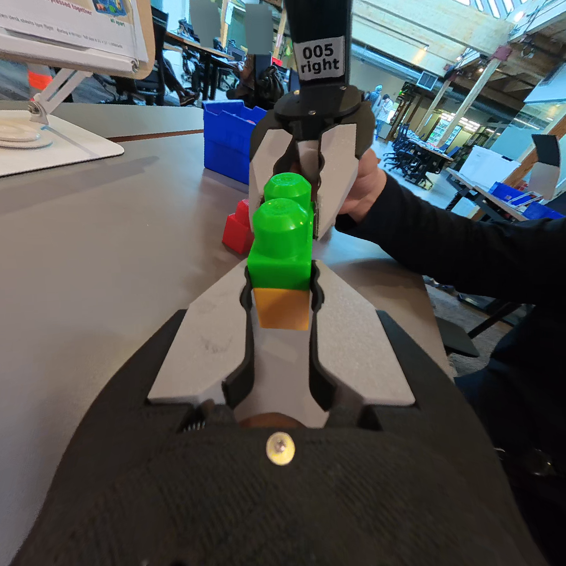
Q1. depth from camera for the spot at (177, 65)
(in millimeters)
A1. ~4189 mm

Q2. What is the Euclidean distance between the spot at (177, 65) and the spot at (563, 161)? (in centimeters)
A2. ~667.6 cm

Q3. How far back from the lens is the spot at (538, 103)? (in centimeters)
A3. ~486.9 cm

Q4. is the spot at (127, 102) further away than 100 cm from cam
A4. Yes

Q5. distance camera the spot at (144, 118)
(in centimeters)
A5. ~55.5 cm

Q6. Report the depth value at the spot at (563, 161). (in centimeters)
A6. ~383.5 cm

